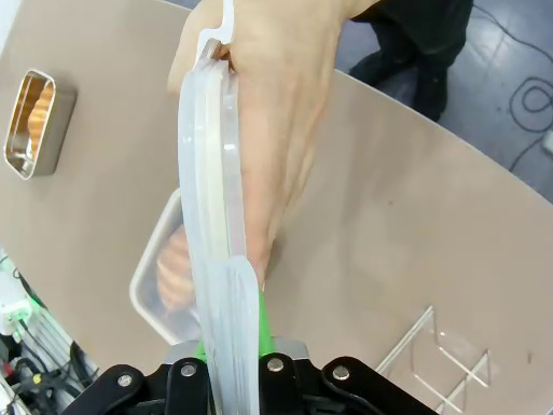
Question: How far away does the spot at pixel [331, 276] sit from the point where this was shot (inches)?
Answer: About 17.1 inches.

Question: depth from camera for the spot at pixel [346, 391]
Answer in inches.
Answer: About 3.6 inches.

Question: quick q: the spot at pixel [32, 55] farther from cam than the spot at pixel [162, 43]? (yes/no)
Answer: Yes.

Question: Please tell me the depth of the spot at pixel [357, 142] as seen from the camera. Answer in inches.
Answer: About 16.7 inches.

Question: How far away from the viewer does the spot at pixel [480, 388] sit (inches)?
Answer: About 14.2 inches.

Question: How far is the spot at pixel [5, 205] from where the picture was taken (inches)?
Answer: About 29.4 inches.

